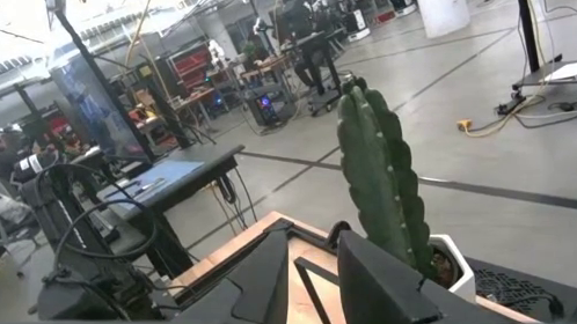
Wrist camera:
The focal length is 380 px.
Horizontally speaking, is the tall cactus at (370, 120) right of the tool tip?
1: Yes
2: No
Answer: 1
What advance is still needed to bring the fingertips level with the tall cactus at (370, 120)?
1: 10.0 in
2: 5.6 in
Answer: 1
